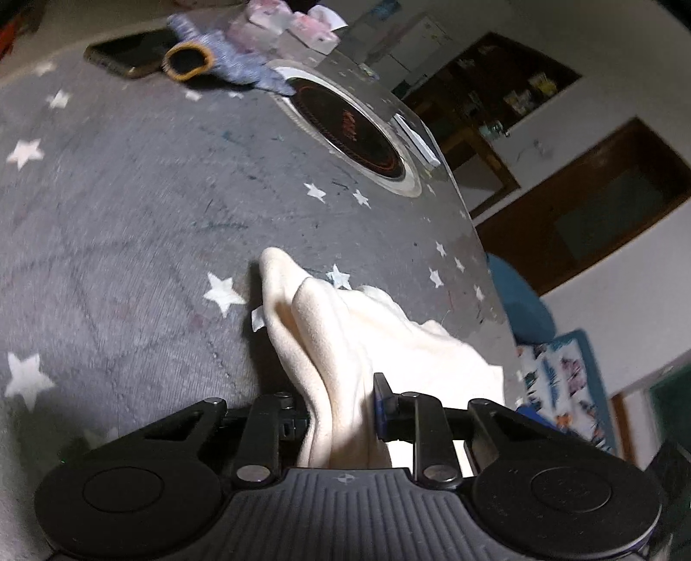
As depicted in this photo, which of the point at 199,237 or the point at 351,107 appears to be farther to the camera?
the point at 351,107

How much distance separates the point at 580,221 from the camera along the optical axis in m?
1.81

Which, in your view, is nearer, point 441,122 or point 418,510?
point 418,510

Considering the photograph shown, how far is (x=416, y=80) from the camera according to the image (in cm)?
366.9

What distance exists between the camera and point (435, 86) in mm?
3595

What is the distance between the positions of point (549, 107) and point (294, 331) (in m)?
3.29

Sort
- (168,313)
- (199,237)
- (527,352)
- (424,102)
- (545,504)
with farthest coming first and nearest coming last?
(424,102), (527,352), (199,237), (168,313), (545,504)

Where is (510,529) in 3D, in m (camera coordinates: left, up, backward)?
(-0.029, -0.040, -0.040)

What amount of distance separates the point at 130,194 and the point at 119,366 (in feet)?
0.32

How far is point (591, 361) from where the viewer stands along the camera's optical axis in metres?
1.32

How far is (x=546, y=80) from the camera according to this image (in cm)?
218.5

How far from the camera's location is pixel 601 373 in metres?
1.33

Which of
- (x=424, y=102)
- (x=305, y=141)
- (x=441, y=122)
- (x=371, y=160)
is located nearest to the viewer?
(x=305, y=141)

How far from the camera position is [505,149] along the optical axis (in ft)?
7.98

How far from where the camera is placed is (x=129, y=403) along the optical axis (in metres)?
0.10

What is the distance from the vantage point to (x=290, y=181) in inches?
9.79

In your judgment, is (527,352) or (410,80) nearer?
(527,352)

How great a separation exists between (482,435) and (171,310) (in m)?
0.14

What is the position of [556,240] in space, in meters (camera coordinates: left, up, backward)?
(-1.507, 0.460, -1.929)

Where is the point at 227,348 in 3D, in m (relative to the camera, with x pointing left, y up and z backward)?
(0.058, -0.022, -0.148)

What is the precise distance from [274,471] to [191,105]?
0.28 meters

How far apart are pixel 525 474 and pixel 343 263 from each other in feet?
0.68

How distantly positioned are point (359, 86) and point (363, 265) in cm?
59.2
